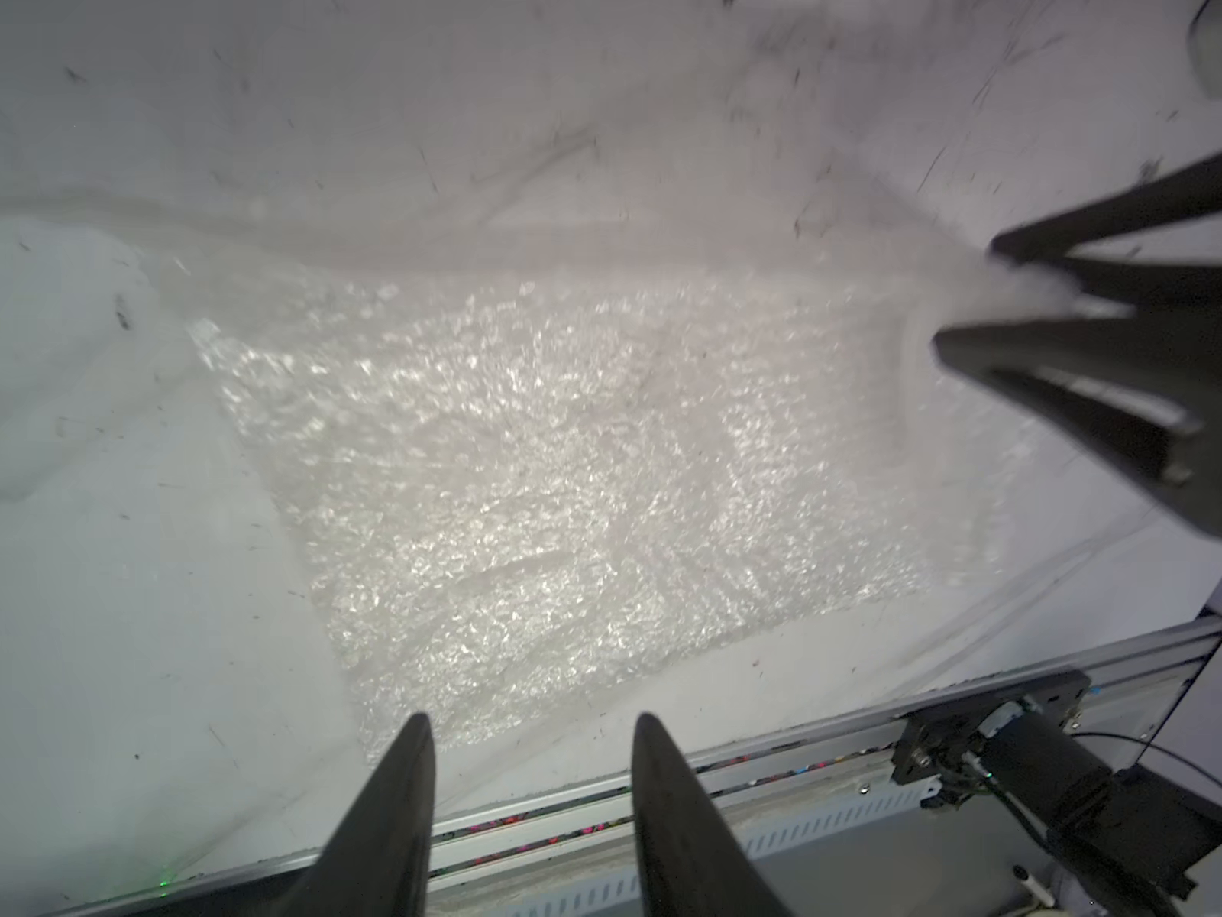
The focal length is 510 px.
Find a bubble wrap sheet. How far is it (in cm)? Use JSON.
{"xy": [588, 469], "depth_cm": 23.3}
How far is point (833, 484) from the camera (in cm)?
27.7
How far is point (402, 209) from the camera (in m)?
0.178
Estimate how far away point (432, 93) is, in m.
0.169
